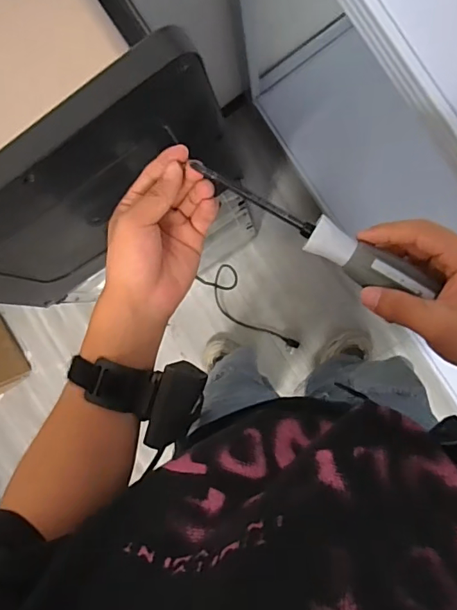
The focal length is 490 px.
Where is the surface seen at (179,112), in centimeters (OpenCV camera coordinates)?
(-4.3, -16.8, 43.3)

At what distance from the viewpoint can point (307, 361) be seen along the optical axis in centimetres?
135.1

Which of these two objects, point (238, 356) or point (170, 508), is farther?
point (238, 356)

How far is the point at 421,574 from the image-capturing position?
0.25m

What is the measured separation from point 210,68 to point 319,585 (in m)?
0.96

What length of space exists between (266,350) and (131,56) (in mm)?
1074

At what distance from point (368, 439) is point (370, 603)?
12.4 centimetres

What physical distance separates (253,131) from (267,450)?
3.802 ft

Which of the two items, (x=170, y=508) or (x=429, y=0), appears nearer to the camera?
(x=170, y=508)

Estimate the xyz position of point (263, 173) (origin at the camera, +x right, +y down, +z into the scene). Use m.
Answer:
(0.101, -0.377, 1.427)

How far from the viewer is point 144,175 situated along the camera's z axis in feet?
1.25

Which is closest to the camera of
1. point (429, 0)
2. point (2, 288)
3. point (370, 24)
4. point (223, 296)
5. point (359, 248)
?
point (359, 248)

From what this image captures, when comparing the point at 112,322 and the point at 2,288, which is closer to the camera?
the point at 112,322

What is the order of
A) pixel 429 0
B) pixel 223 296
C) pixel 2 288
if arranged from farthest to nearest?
pixel 223 296, pixel 429 0, pixel 2 288

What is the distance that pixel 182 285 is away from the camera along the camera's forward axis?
0.39 meters

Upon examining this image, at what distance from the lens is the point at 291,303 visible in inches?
53.64

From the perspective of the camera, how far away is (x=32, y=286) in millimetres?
603

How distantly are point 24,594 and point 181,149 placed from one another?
29.5 centimetres

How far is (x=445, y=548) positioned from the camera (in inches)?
10.29

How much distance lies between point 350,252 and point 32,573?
28.0cm

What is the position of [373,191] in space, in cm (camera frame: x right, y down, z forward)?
(39.7, -30.8, 135.9)

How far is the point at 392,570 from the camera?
0.25 metres

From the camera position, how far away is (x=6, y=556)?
0.901 ft
